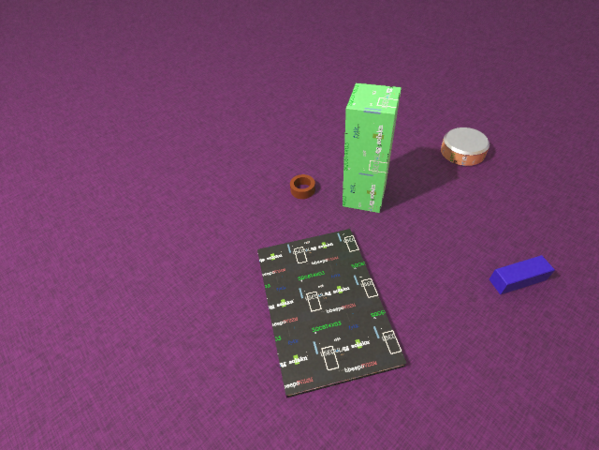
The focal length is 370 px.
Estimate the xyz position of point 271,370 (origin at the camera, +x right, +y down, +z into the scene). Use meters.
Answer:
(-0.037, 0.194, 0.495)

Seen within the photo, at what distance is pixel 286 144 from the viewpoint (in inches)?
31.64

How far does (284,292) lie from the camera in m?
0.557

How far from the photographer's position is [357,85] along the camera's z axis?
0.558 m

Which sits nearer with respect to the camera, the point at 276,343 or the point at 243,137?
the point at 276,343

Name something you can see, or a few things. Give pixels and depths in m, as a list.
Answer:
- book [326,313]: 0.530 m
- box [369,144]: 0.558 m
- can [464,146]: 0.710 m

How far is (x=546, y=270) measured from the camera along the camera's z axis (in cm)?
53.3

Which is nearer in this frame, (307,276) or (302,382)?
(302,382)

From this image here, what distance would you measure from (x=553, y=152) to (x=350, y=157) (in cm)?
45.0

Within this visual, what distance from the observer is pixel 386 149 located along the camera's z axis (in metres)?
0.555

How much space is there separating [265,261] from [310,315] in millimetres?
119

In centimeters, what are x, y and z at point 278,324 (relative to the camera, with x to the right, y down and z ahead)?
(-3.0, 14.1, 52.4)

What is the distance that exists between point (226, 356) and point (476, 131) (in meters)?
0.623

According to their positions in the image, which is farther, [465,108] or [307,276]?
[465,108]

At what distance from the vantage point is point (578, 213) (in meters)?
0.633

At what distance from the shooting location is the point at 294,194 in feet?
2.280

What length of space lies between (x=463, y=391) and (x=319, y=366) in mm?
182

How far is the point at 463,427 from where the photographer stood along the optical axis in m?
0.439
